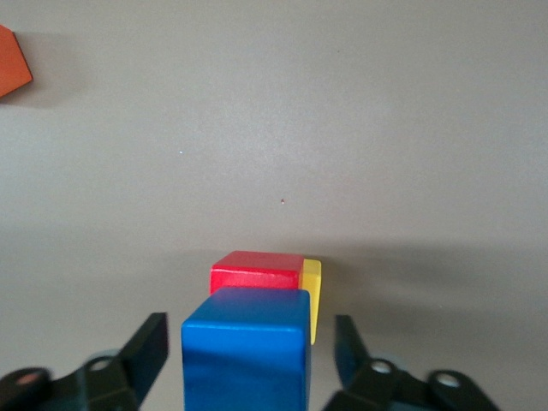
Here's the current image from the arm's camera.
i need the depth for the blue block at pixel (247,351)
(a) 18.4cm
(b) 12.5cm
(b) 12.5cm
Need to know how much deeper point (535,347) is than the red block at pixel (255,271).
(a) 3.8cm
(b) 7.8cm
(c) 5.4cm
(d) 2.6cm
(b) 7.8cm
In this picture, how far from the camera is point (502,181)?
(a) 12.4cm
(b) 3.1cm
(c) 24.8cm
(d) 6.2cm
(c) 24.8cm
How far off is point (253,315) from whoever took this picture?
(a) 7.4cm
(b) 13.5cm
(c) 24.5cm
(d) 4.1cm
(b) 13.5cm
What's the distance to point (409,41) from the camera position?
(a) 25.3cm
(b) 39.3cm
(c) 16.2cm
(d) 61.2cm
(a) 25.3cm
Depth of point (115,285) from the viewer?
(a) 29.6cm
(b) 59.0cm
(a) 29.6cm
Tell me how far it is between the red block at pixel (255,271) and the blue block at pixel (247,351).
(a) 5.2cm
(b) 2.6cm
(a) 5.2cm
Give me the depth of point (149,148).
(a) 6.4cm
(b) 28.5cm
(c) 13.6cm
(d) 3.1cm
(b) 28.5cm
